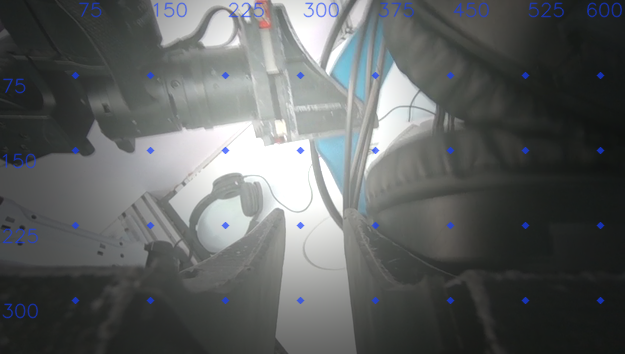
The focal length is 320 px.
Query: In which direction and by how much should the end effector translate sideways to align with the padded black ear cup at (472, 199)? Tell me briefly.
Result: 4.6 centimeters right, more or less.
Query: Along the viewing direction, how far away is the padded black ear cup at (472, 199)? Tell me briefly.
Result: Roughly 9.2 centimeters.
